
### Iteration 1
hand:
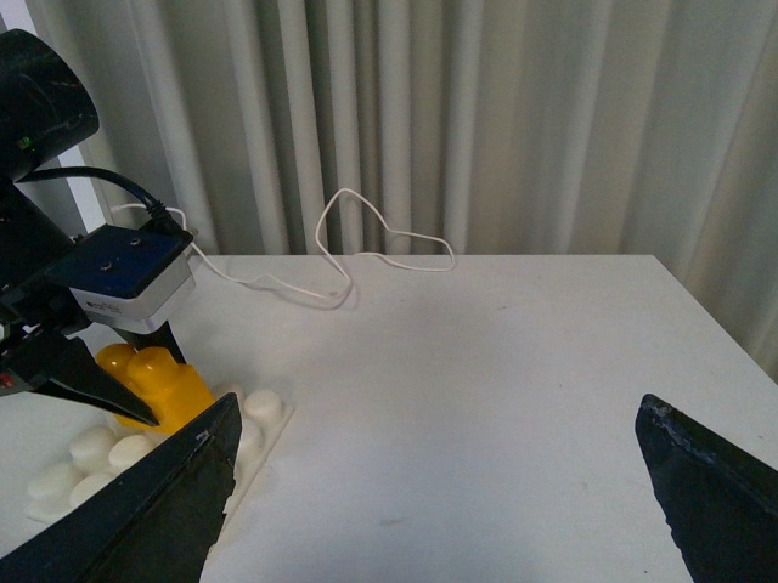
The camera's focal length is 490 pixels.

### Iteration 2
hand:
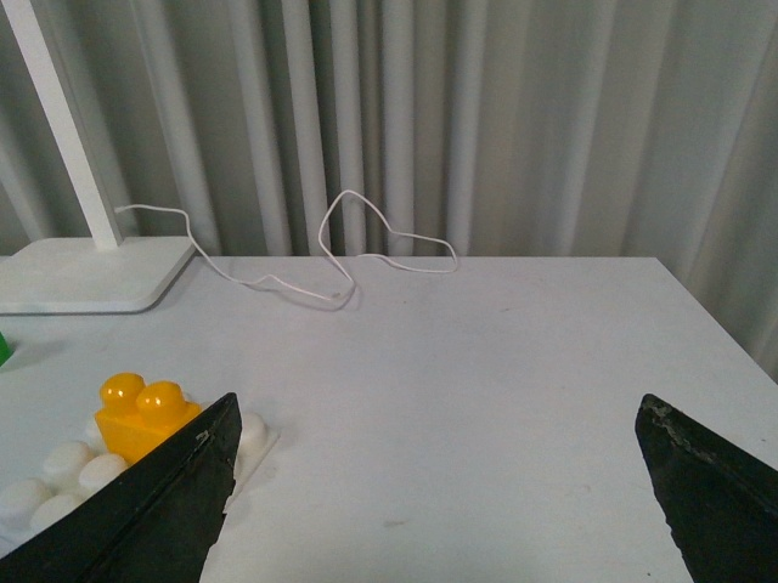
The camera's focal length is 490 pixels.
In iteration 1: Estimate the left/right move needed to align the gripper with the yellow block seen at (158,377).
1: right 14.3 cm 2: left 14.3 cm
2: left 14.3 cm
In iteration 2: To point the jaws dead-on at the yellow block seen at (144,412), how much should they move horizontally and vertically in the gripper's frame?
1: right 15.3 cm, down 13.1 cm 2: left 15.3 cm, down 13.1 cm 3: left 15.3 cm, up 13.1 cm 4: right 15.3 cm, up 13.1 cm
2: left 15.3 cm, down 13.1 cm
